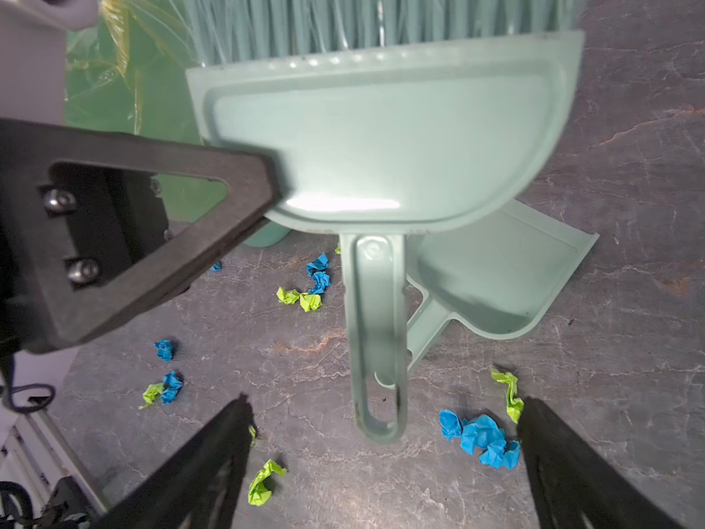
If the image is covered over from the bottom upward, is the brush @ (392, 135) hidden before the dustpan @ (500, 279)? No.
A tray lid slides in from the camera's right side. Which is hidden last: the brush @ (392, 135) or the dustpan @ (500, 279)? The brush.
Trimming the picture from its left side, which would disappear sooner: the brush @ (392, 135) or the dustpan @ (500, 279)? The brush.
